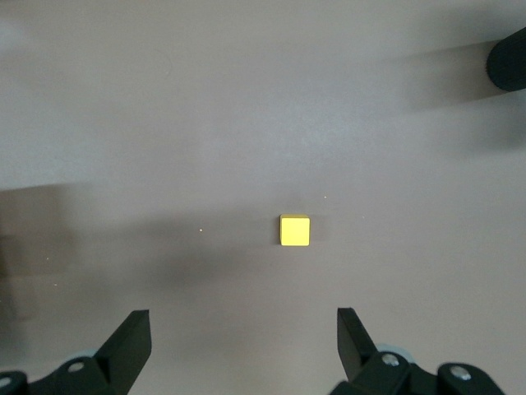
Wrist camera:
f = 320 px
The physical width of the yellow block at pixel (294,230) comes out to 0.051 m.
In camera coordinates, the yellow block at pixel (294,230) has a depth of 0.571 m.
